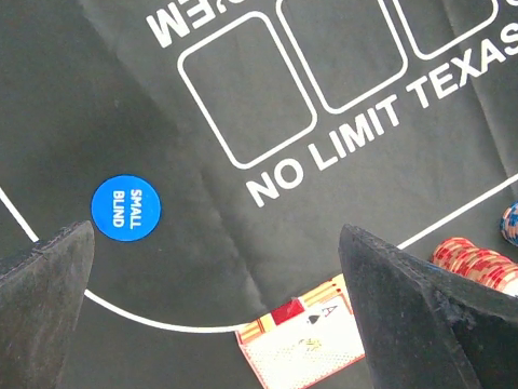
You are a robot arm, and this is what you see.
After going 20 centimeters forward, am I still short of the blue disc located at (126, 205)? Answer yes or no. no
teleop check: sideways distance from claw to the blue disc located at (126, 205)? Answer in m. left by 0.066
